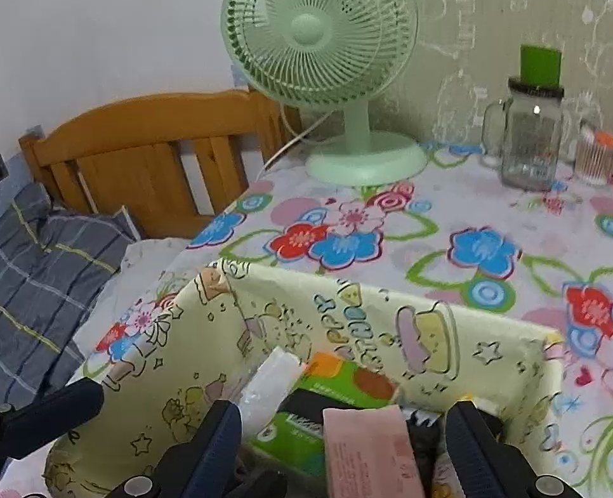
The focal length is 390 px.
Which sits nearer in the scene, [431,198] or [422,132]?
[431,198]

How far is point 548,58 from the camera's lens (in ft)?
1.154

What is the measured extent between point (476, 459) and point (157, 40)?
33.04 inches

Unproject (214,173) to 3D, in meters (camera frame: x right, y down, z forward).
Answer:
(-0.191, -0.159, 0.787)

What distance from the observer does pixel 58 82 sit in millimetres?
835

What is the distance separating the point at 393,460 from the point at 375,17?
0.382 metres

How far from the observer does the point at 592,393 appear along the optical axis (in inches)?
8.09

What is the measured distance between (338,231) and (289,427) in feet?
0.889

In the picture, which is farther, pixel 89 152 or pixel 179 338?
pixel 89 152

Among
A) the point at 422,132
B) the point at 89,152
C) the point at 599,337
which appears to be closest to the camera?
the point at 599,337

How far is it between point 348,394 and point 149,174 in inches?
32.11

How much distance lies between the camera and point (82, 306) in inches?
28.82

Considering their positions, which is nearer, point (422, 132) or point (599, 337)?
point (599, 337)

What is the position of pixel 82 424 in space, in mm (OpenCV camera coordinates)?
(-107, 76, 148)

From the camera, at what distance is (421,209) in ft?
1.422

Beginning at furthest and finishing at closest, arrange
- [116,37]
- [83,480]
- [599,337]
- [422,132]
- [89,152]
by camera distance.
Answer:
[89,152]
[116,37]
[422,132]
[599,337]
[83,480]

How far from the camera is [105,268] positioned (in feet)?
2.607

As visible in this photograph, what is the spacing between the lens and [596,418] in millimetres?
190

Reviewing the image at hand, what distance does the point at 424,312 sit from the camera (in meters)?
0.174

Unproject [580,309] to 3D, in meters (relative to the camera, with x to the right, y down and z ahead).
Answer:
(0.232, 0.044, 0.270)

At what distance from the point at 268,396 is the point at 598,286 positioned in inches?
12.14

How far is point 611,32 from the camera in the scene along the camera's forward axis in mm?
370

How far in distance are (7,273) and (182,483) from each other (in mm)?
1038
